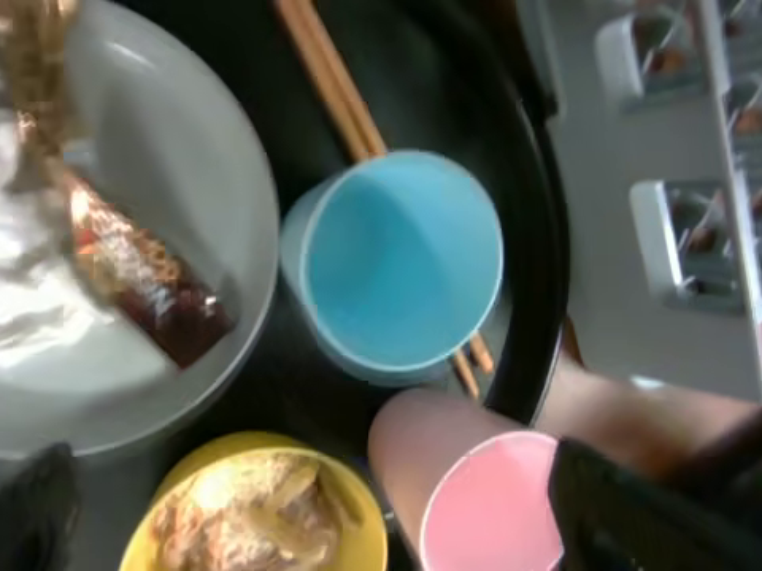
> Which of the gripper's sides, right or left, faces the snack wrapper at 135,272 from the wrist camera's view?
Left.
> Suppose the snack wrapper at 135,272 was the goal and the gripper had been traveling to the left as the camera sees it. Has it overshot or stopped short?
Stopped short.
